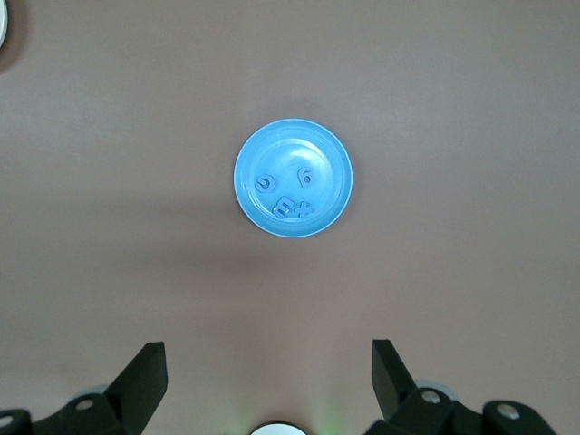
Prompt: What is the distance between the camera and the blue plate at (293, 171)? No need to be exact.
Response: Looks like 0.60 meters.

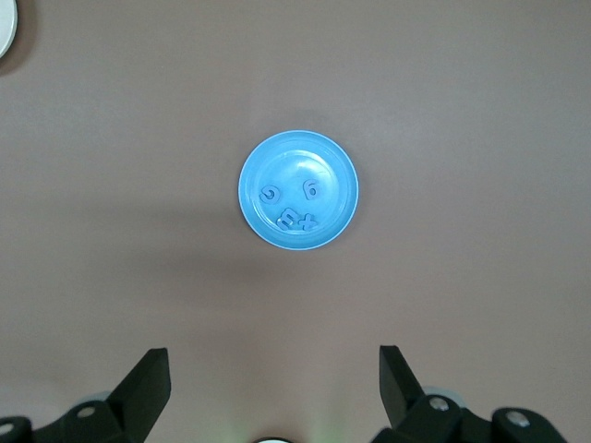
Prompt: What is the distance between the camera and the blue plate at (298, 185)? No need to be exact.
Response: Looks like 0.61 meters.

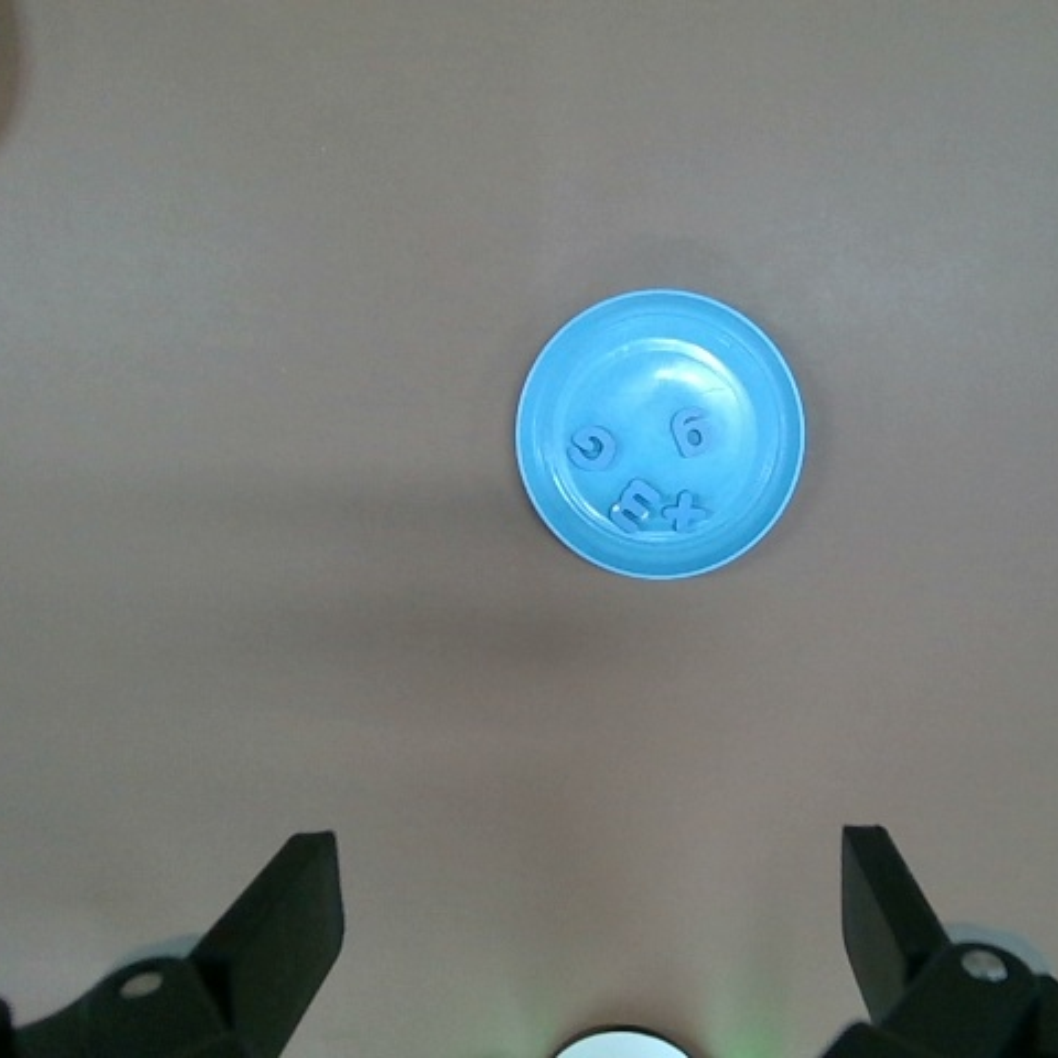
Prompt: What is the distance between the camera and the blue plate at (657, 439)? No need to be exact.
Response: Looks like 0.60 meters.

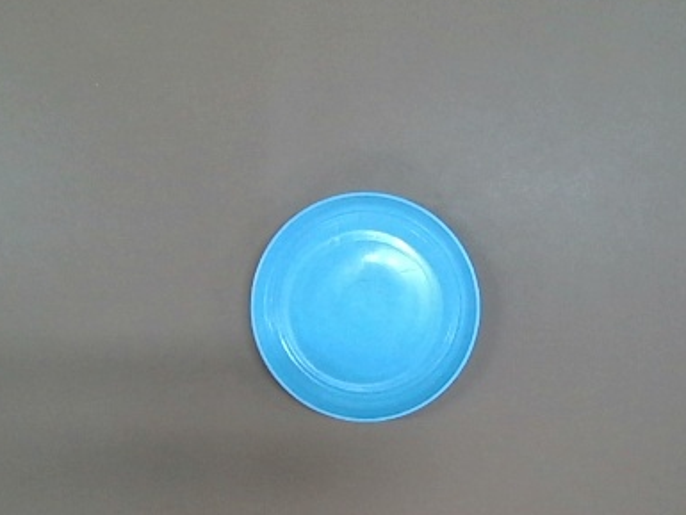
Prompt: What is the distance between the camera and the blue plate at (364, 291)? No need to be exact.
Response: Looks like 0.61 meters.

